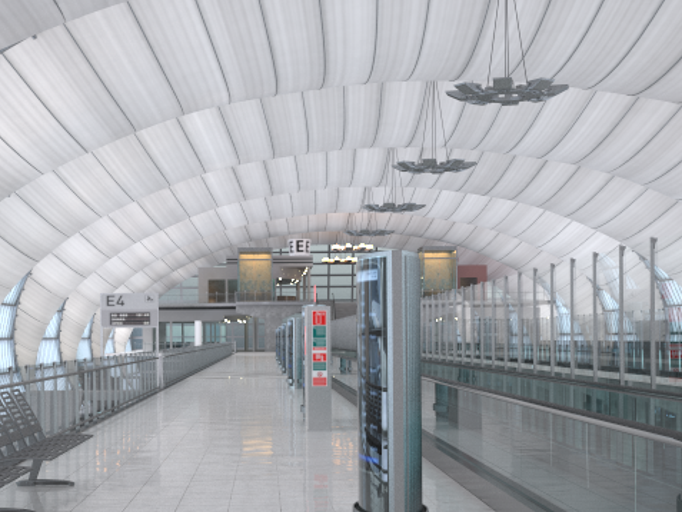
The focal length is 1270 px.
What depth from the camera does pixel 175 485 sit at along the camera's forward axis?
11.6m

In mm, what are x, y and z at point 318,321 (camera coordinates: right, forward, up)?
(-336, 18441, -950)

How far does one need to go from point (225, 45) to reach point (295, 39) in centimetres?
257

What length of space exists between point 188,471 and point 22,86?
34343 mm

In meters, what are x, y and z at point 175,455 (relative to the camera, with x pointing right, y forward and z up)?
(-1.93, 14.58, -2.32)

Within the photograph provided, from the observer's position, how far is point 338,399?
27.5 meters

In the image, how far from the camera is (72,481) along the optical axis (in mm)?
11967

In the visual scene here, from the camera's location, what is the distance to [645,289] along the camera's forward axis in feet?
37.6

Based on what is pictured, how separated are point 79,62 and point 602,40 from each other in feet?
63.0

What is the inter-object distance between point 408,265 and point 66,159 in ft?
147

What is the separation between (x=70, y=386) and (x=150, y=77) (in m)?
30.0

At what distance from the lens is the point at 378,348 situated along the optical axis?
778 centimetres

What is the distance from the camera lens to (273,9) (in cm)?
4490

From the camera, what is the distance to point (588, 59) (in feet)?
162

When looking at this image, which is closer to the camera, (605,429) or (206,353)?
(605,429)

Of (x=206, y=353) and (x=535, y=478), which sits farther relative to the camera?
(x=206, y=353)

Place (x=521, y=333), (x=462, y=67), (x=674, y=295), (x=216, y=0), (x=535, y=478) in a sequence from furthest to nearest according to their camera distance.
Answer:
(x=462, y=67)
(x=216, y=0)
(x=521, y=333)
(x=674, y=295)
(x=535, y=478)

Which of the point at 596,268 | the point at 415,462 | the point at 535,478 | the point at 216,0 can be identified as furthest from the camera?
the point at 216,0

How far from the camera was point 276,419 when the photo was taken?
20.9m

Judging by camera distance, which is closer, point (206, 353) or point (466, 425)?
point (466, 425)

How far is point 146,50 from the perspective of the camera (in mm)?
45398

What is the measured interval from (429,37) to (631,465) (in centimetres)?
4226

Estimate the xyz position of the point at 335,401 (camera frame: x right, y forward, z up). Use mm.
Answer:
(-125, 26900, -3094)
